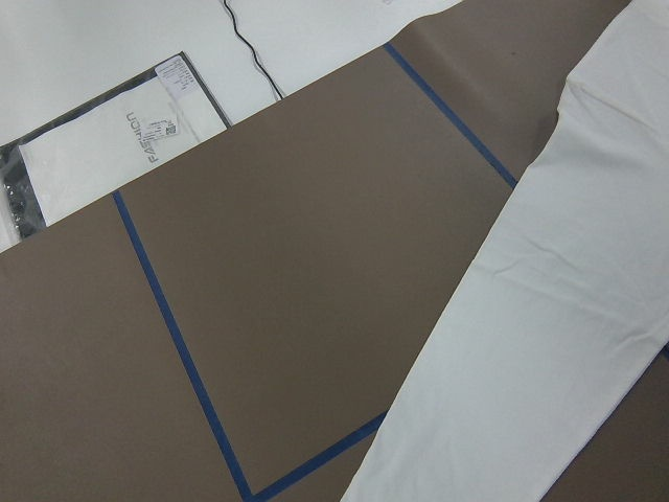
In this picture, how far from the camera is pixel [483, 41]? A rough figure will do. -> 630 mm
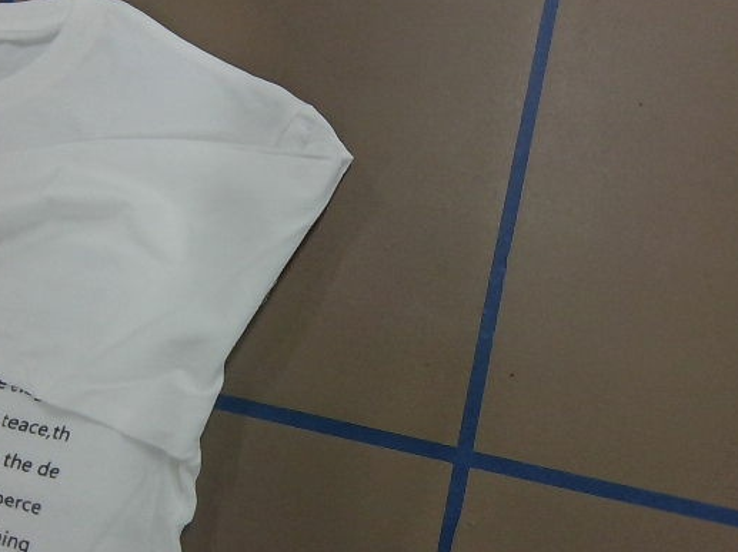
In this picture, how far from the camera is pixel [675, 532]? A rough figure will do. -> 395 mm
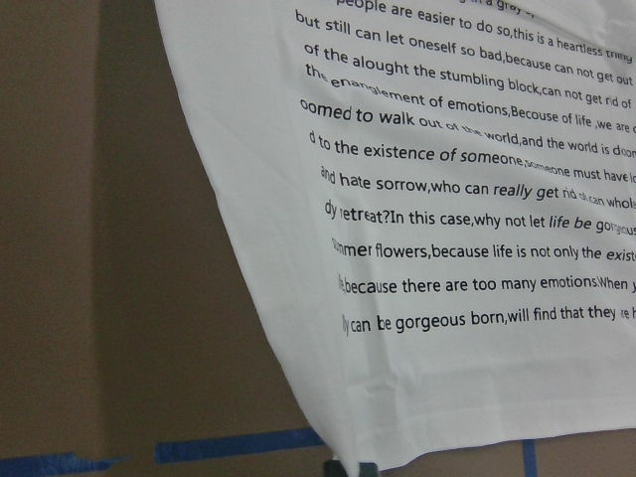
In this picture, how far from the camera is pixel [375, 275]? A rough figure will do. -> 291 mm
